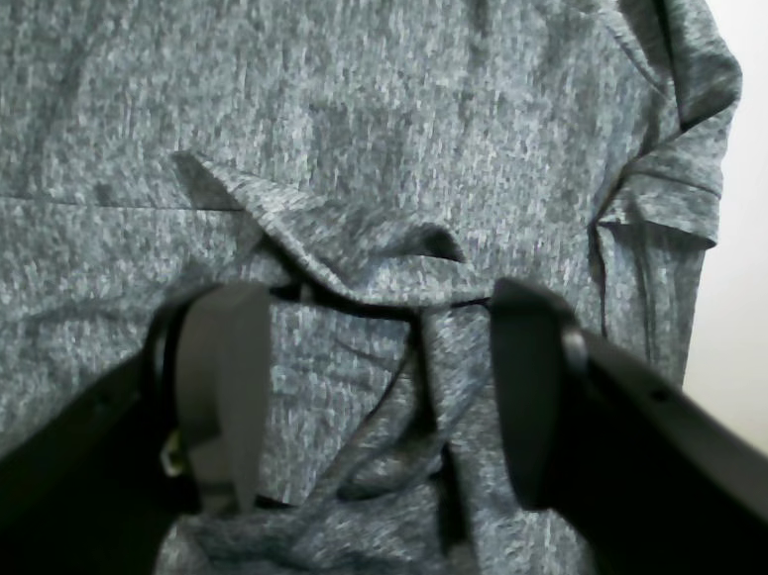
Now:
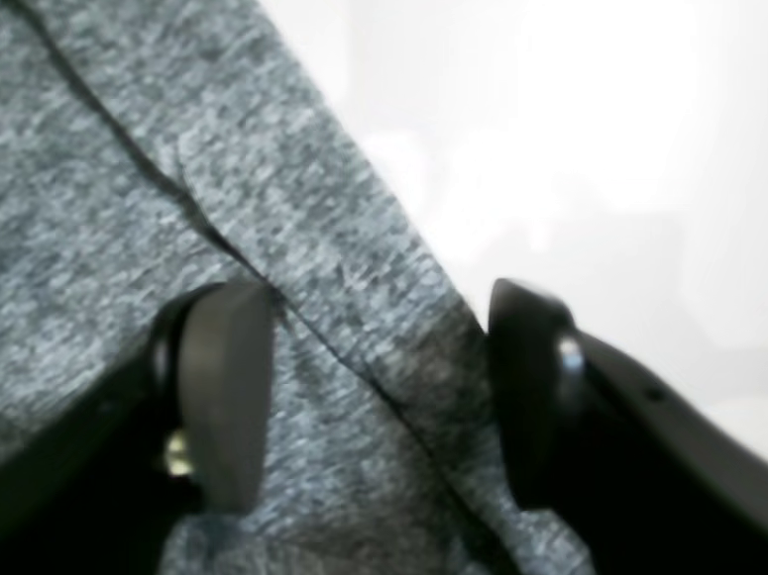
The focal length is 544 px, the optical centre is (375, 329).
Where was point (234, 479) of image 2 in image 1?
on the gripper
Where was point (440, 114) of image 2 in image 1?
out of view
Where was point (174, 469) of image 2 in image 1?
on the gripper
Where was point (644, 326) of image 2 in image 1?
out of view
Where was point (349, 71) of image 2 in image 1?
out of view
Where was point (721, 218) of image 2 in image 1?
out of view
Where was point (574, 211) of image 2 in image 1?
out of view
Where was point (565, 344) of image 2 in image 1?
on the gripper
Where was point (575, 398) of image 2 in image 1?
on the gripper
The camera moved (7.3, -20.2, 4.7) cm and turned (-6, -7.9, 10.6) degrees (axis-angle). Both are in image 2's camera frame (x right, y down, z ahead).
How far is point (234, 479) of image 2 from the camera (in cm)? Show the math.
In image 1: it moves with the camera, so can't triangulate
Depth by eye ≈ 8.7 cm
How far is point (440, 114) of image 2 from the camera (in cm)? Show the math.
In image 1: out of view, so can't triangulate
Depth by eye ≈ 11.1 cm
